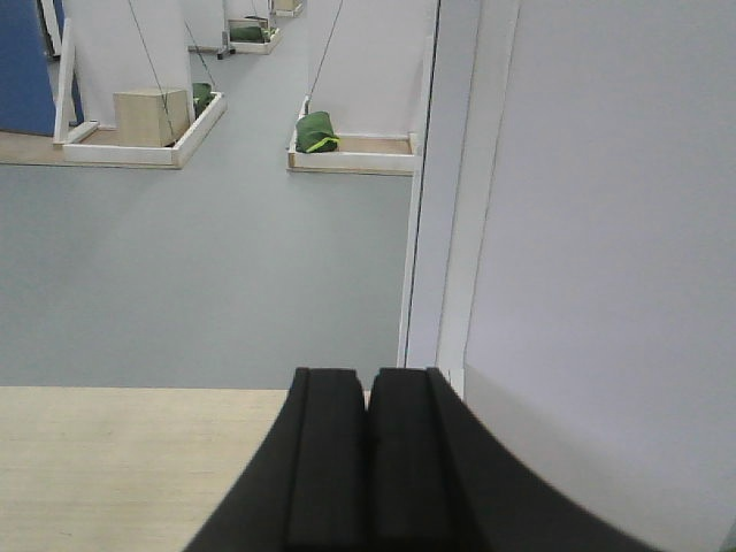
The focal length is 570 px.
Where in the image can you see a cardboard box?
[148, 115]

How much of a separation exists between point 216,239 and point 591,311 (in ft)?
5.678

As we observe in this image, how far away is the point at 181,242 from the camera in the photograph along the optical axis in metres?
2.104

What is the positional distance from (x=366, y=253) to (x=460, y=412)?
79.01 inches

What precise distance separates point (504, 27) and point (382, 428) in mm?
438

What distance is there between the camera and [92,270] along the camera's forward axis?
1.896 metres

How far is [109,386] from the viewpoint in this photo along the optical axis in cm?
140.0

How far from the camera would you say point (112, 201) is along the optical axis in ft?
7.808

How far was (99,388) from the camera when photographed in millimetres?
1383

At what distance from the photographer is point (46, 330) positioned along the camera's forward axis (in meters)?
1.600

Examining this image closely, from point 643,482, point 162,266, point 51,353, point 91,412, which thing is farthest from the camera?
point 162,266

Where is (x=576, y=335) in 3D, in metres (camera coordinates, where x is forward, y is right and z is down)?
(0.611, 0.223, 0.081)

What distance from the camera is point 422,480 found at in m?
0.080

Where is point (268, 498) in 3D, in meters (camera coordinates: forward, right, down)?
(0.074, -0.013, 0.031)

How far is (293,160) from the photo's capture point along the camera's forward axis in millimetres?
2850

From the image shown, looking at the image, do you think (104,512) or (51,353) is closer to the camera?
(104,512)

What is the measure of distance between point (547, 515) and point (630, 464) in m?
0.731

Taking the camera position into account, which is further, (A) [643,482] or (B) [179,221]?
(B) [179,221]
